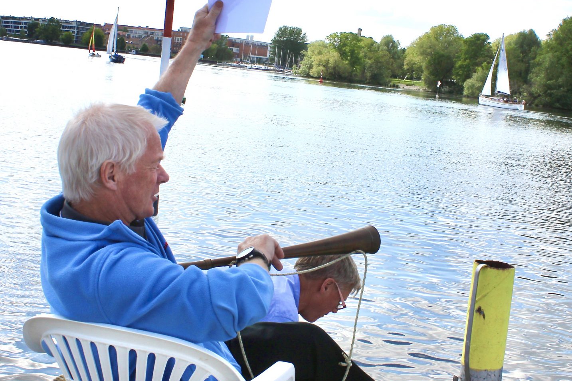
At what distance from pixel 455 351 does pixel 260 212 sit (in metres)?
5.75

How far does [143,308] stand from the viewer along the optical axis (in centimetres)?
212

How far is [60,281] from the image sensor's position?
216 cm

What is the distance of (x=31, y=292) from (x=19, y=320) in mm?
839

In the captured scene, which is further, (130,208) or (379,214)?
(379,214)

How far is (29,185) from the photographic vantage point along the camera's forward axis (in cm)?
1273

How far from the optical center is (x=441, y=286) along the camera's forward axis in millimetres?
9270

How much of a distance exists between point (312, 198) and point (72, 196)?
12218mm

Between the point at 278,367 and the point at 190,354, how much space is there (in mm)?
592

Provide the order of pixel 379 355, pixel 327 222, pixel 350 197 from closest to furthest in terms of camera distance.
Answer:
pixel 379 355
pixel 327 222
pixel 350 197

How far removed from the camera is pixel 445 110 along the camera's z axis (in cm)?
6154

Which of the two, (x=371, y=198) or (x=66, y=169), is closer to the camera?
(x=66, y=169)

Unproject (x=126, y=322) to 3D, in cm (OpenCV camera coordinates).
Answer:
(-45, 37, 217)

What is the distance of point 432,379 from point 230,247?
4.12 m

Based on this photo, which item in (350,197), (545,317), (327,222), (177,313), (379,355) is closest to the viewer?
(177,313)

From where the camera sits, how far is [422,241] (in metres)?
11.7

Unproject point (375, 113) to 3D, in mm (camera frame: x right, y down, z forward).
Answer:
(5572, -4787, 46339)

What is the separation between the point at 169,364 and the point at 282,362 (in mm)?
576

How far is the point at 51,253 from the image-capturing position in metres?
2.23

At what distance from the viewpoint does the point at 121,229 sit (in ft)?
7.15

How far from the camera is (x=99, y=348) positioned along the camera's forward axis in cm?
213

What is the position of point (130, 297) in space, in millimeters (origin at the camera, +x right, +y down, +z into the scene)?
(-435, 298, 2131)

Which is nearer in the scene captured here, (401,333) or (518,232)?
(401,333)
